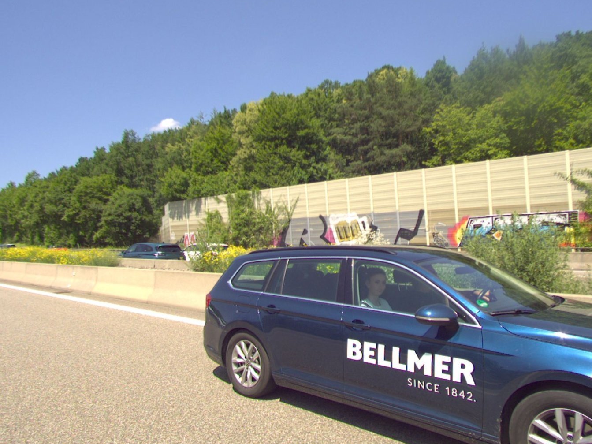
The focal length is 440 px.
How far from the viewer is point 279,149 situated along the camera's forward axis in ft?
130

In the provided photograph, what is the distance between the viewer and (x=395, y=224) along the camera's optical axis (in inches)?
1144

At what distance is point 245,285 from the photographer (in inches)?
204

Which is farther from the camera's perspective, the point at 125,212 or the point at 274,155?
the point at 125,212

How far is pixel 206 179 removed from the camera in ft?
150

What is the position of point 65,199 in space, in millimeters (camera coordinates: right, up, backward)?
(-38661, 3699, -75250)

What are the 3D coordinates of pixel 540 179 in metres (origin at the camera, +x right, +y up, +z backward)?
(12.97, 2.18, -22.94)

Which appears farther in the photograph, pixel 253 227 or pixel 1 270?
pixel 253 227

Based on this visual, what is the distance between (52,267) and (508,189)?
880 inches

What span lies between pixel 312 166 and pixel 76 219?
51023 mm

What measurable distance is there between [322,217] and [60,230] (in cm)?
6571

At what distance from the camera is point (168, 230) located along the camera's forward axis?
51.2m

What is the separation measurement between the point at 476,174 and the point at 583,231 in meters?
6.25

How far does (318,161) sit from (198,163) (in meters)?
13.3

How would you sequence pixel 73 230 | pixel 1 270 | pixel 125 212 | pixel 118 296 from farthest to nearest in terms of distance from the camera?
pixel 73 230 → pixel 125 212 → pixel 1 270 → pixel 118 296

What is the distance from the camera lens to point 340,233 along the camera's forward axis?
106ft

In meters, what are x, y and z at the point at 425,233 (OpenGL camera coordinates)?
(8.19, -0.70, -27.55)

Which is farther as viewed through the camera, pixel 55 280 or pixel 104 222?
pixel 104 222

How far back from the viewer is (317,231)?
33732mm

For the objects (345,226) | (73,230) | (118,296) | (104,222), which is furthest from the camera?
(73,230)

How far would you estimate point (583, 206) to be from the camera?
21.6 metres

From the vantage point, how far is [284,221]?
3630 cm

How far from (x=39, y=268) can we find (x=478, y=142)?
3224cm
